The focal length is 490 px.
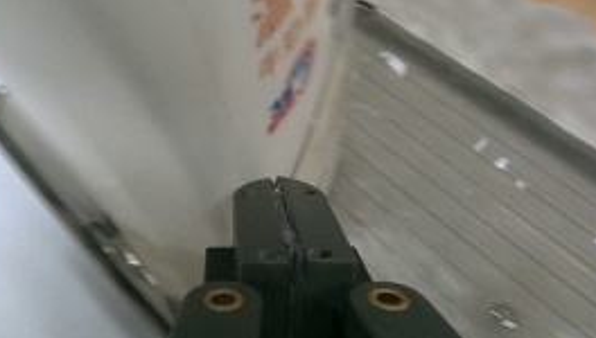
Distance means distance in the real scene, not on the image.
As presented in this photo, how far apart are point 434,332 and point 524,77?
0.16m

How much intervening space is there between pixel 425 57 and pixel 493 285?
0.10m

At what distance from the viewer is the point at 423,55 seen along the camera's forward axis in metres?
0.21

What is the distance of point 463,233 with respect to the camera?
0.18m

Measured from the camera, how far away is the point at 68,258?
0.579ft

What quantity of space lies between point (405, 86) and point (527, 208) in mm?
64

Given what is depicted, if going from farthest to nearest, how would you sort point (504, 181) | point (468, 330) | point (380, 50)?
point (380, 50) > point (504, 181) > point (468, 330)

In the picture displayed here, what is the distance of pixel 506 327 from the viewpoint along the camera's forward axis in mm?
164

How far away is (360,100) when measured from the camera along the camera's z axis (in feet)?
0.67

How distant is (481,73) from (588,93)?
0.04 m

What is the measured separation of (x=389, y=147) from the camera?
194mm

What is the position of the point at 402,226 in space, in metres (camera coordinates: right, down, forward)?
(0.036, 0.021, 0.180)

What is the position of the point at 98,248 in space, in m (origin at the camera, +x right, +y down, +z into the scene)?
(-0.043, 0.017, 0.101)

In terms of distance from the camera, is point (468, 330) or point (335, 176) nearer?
point (468, 330)

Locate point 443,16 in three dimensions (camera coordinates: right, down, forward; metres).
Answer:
(0.056, -0.059, 0.204)

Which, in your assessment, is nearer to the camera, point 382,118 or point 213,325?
point 213,325

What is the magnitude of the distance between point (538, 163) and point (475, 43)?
5.1 centimetres

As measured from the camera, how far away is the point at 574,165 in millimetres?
190

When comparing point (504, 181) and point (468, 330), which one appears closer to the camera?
point (468, 330)

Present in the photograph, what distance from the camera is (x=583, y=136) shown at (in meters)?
0.19

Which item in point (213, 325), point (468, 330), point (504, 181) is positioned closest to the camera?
point (213, 325)

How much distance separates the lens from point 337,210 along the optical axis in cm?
18.3

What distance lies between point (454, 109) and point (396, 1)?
2.08 inches
